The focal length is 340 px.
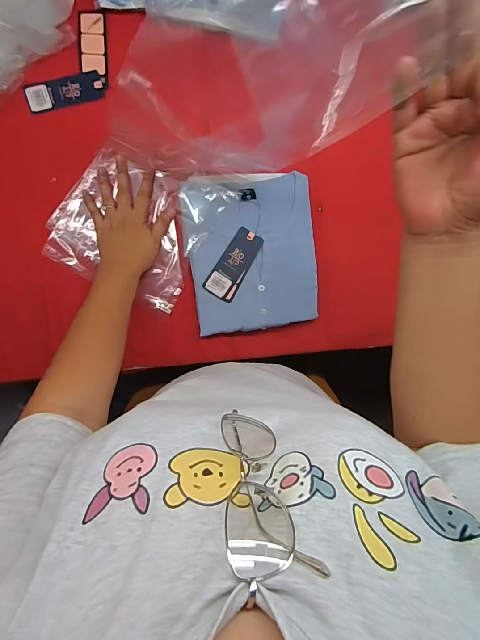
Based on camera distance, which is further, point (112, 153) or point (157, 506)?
point (112, 153)

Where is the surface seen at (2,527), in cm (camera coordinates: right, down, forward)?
(-16.5, 14.4, 23.6)

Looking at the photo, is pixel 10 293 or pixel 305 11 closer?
pixel 305 11

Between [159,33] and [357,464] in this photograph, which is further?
[159,33]

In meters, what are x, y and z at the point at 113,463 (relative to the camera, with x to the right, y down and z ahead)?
(-0.092, 0.104, 0.246)

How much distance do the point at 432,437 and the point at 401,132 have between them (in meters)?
0.280

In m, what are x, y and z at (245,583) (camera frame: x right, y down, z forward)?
(0.003, 0.138, 0.177)

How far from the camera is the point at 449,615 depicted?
0.592 ft

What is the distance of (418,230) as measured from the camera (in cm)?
28.9

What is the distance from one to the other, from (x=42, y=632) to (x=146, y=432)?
0.397 ft

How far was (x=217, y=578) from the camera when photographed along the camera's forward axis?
18.1cm

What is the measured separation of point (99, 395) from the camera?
0.391 metres

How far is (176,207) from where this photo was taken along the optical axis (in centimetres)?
57.4

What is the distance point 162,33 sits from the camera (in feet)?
1.079

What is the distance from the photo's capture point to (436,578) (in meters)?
0.196

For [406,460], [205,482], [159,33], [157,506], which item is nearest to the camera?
[157,506]

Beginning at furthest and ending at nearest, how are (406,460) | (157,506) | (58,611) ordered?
(406,460)
(157,506)
(58,611)

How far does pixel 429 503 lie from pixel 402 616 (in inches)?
3.24

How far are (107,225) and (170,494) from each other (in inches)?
17.73

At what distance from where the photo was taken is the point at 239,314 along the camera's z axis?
571mm

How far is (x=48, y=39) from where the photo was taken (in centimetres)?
52.1

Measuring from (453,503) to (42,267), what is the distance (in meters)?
0.617

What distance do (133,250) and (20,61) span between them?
342 millimetres
